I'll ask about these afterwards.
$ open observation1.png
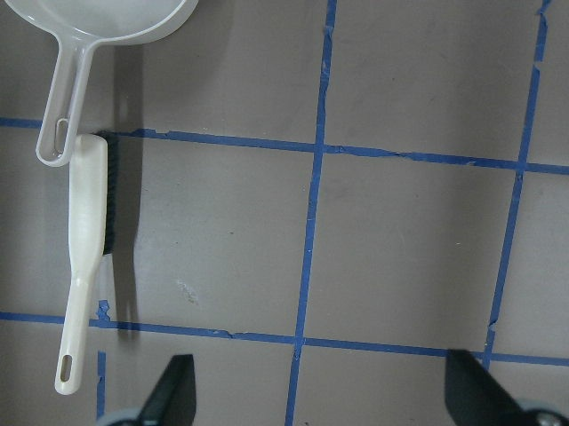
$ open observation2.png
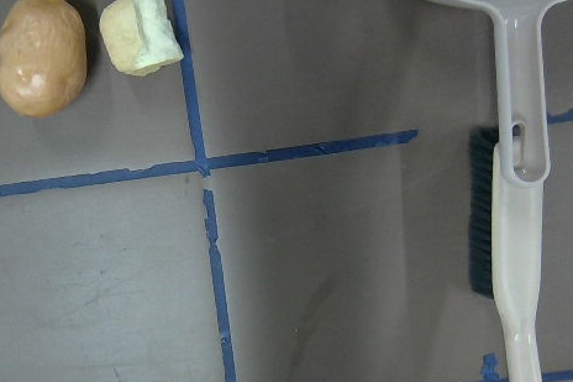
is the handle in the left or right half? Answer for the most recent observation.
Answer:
Right.
